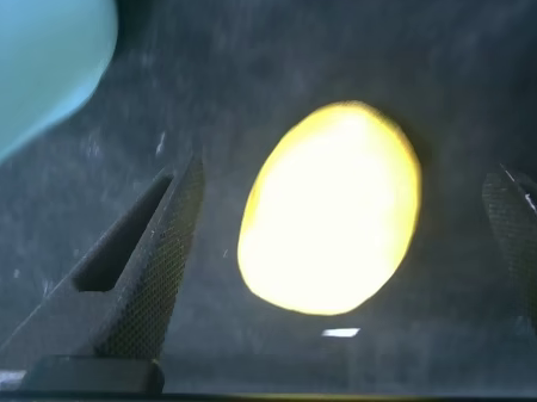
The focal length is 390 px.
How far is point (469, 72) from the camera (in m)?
0.141
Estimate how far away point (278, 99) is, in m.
0.149
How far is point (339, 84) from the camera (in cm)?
14.4
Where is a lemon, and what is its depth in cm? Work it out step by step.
Location: (329, 216)
Endpoints: (254, 183), (411, 235)
Apparent size = sqrt((411 - 254)^2 + (235 - 183)^2) = 165 px
Real size ≈ 5.6 cm
Depth = focal length * real size / apparent size = 390 * 5.6 / 165 = 13.2 cm
